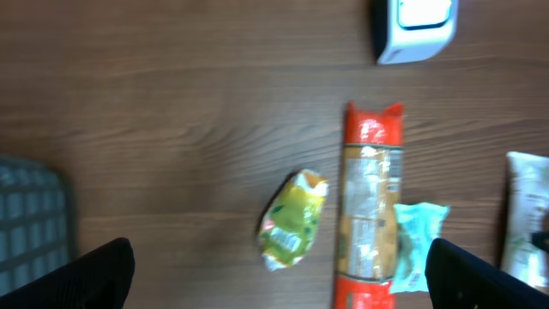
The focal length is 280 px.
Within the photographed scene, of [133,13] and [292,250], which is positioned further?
[133,13]

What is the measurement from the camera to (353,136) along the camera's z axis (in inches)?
15.33

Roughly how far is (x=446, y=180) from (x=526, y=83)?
0.21m

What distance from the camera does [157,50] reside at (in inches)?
16.18

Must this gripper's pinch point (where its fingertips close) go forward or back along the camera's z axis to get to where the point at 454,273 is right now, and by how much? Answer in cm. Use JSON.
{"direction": "back", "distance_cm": 2.0}

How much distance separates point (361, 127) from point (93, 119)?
0.38 meters

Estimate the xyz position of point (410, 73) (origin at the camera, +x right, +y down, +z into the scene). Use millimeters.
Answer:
(210, -128, 433)

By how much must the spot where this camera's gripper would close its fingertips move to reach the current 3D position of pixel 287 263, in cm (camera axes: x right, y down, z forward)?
(1.6, 10.4, 26.1)

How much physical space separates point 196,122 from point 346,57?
25.0 centimetres

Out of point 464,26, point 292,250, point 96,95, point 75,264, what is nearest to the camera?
point 75,264

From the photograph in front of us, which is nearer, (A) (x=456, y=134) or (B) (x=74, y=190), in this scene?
(B) (x=74, y=190)

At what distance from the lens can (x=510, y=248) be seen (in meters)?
0.40

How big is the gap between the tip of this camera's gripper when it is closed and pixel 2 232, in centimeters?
30.0

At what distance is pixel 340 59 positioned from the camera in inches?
16.81

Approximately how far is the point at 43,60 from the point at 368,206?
0.51 m

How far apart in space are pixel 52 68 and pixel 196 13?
8.76 inches

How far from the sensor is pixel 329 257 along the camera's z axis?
41.1 centimetres

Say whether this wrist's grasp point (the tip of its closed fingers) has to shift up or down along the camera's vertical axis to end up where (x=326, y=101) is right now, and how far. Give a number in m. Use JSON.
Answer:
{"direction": "up", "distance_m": 0.115}

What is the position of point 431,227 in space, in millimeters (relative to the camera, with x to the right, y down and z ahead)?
(222, 102, 395)

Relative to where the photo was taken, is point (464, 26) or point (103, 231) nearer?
point (103, 231)

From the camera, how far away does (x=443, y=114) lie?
433 mm

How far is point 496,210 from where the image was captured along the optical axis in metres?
0.43

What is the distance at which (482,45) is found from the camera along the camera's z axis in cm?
44.3

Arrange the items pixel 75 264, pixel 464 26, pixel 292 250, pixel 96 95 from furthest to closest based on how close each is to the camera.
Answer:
1. pixel 464 26
2. pixel 96 95
3. pixel 292 250
4. pixel 75 264

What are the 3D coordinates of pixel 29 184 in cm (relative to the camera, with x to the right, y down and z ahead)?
(-26.9, 3.1, 30.0)

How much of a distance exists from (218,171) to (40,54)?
309 mm

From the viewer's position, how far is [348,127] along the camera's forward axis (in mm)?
401
